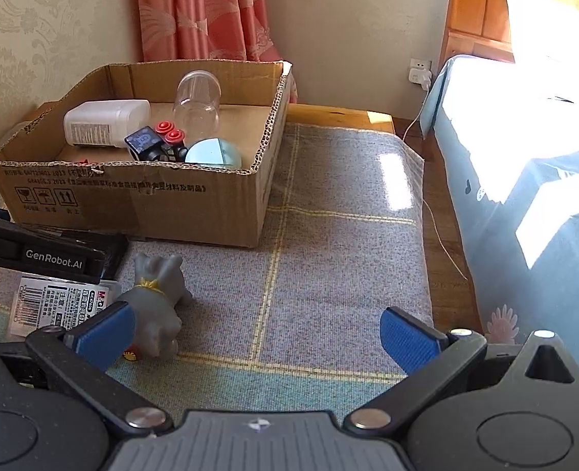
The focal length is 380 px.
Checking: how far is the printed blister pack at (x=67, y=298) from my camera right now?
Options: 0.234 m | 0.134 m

0.234 m

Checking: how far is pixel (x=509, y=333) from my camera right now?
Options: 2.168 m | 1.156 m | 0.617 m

0.617 m

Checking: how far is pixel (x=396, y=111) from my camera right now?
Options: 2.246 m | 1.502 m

1.502 m

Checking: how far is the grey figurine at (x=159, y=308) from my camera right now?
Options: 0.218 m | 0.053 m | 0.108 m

0.218 m

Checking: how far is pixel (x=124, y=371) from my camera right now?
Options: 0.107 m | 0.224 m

0.224 m

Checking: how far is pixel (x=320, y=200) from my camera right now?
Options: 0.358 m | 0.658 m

0.358 m

